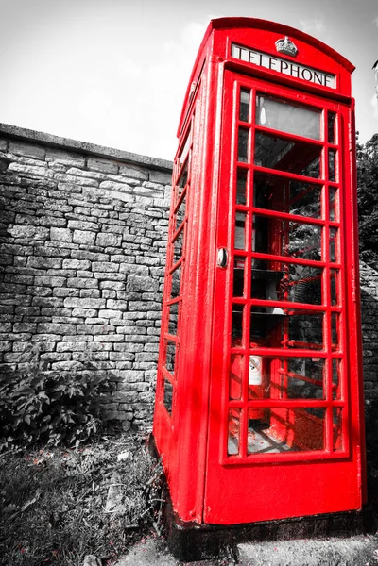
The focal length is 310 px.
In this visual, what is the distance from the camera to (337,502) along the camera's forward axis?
189 cm

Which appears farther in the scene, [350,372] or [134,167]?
[134,167]

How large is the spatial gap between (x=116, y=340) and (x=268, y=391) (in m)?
2.01

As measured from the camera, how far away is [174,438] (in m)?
2.02

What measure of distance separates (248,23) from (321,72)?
2.08ft

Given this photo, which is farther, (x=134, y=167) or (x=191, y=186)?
(x=134, y=167)

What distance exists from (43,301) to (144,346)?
4.46ft

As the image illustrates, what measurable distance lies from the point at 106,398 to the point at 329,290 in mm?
2958

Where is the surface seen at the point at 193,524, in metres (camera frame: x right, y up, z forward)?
(0.02, -1.36, 1.71)

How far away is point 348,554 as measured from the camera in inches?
68.6

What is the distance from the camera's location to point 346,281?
207cm

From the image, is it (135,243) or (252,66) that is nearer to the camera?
(252,66)

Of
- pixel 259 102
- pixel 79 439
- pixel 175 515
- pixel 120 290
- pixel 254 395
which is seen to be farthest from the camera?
pixel 120 290

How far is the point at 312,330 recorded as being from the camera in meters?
2.32

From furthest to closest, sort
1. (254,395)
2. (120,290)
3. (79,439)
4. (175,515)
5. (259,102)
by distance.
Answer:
1. (120,290)
2. (79,439)
3. (254,395)
4. (259,102)
5. (175,515)

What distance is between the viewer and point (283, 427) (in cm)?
265

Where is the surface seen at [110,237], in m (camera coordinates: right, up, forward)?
(-1.04, 0.61, 4.04)

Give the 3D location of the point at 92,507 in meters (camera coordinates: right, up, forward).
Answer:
(-0.68, -1.59, 2.15)

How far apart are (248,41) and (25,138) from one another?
3059 mm

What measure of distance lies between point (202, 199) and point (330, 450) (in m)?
1.77

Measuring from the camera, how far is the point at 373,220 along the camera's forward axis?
20.3 ft

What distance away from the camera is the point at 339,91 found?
7.37 feet

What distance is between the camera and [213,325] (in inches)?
72.2
